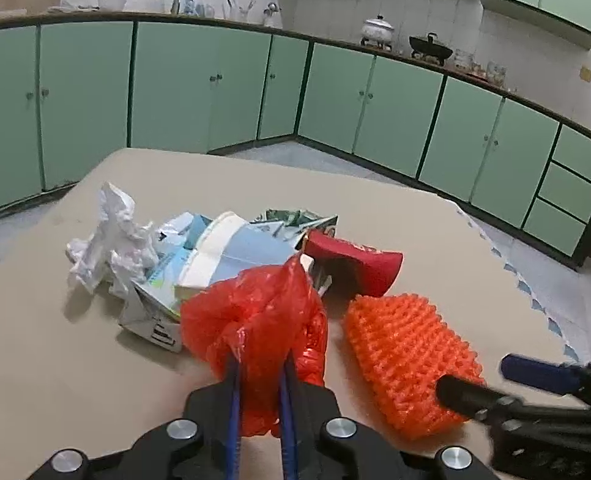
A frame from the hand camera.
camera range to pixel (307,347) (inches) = 5
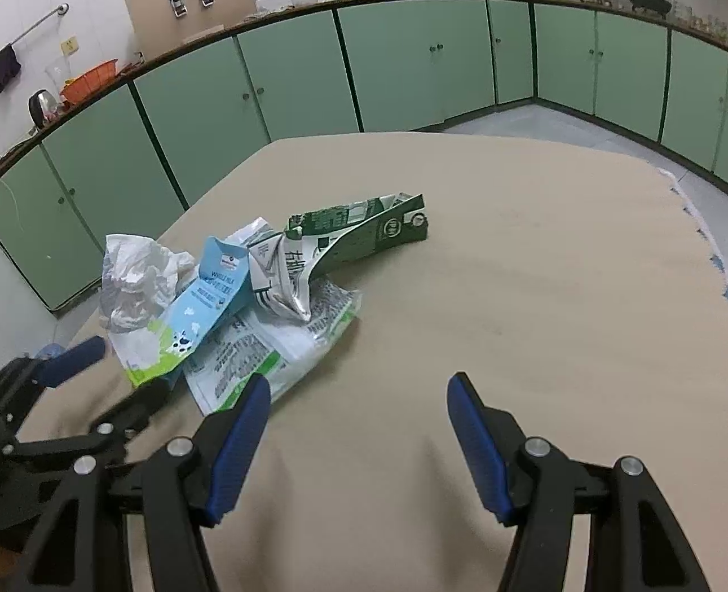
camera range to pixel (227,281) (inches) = 8
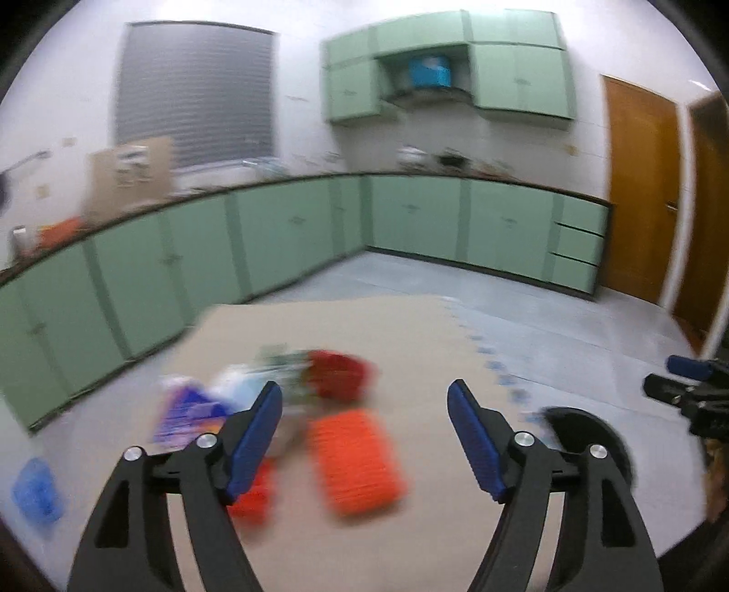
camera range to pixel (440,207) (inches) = 81
